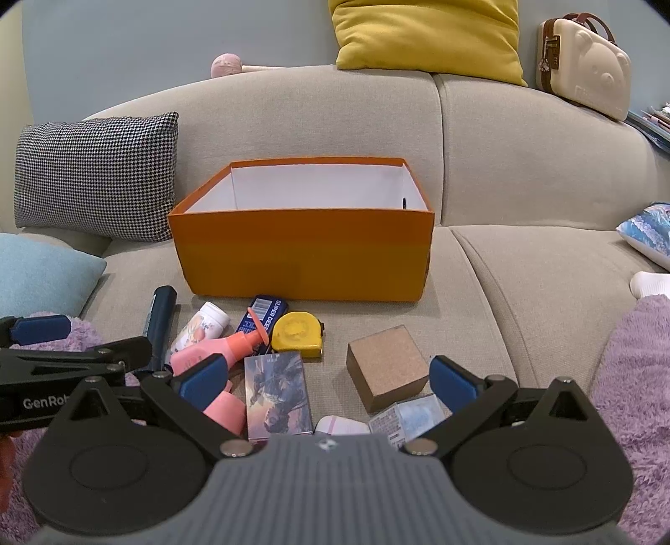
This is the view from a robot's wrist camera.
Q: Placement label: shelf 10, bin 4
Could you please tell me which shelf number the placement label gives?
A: The label gives shelf 10.
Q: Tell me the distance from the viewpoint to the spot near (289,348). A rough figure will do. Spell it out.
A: Twelve inches
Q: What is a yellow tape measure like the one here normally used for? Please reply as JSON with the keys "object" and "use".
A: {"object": "tape measure", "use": "measuring lengths"}
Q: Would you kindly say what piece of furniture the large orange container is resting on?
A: A beige sofa
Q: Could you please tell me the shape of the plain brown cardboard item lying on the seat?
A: Box-shaped, like a cuboid
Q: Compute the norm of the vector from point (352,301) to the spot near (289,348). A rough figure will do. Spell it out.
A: Four inches
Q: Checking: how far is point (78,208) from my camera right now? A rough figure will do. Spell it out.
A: Eighteen inches
